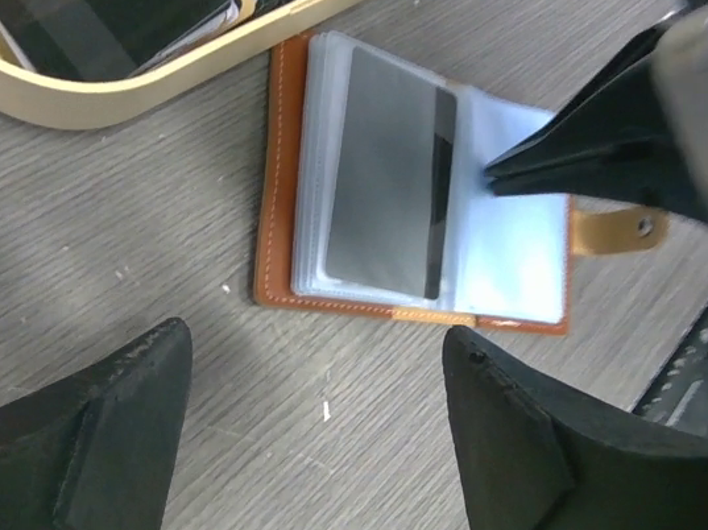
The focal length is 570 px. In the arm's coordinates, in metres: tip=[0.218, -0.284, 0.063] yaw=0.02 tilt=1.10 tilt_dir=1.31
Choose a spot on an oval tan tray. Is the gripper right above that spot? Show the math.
Oval tan tray: pixel (50, 103)
Where the gripper would land: (245, 338)
Error right in the image ~ -0.066 m
Error up in the image ~ 0.054 m
Image right, in the arm's axes = (cos(yaw), sin(yaw)) = (cos(0.02), sin(0.02)) = (1.000, 0.020)
Image up, in the arm's axes = (-sin(yaw), cos(yaw)) = (-0.020, 1.000)
Move = error right * image right + error up * image up = -0.066 * (1.000, 0.020) + 0.054 * (-0.020, 1.000) = (-0.067, 0.053) m
New position = tip + move = (0.218, -0.284) + (-0.067, 0.053) = (0.151, -0.231) m
Distance to move = sqrt((-0.067)**2 + 0.053**2) = 0.085 m
Lined up (within 0.02 m)? 0.085 >= 0.02, so no
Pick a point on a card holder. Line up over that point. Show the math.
Card holder: pixel (617, 232)
Where the gripper would land: (245, 338)
Error right in the image ~ 0.173 m
Error up in the image ~ 0.051 m
Image right, in the arm's axes = (cos(yaw), sin(yaw)) = (cos(0.02), sin(0.02)) = (1.000, 0.020)
Image up, in the arm's axes = (-sin(yaw), cos(yaw)) = (-0.020, 1.000)
Move = error right * image right + error up * image up = 0.173 * (1.000, 0.020) + 0.051 * (-0.020, 1.000) = (0.172, 0.054) m
New position = tip + move = (0.218, -0.284) + (0.172, 0.054) = (0.390, -0.230) m
Distance to move = sqrt(0.172**2 + 0.054**2) = 0.180 m
Lined up to begin with (within 0.02 m)? 0.180 >= 0.02, so no
